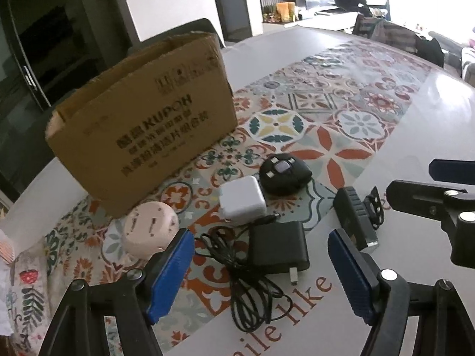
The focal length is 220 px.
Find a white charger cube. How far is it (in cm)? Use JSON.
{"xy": [244, 200], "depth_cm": 21.4}
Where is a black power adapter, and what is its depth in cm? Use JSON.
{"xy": [281, 249], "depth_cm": 17.7}
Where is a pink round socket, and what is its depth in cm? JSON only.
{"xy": [150, 228], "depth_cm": 19.8}
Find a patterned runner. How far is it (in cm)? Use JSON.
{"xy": [351, 119], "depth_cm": 31.7}
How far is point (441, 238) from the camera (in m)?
0.177
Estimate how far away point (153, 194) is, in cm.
27.1
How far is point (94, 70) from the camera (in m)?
1.169
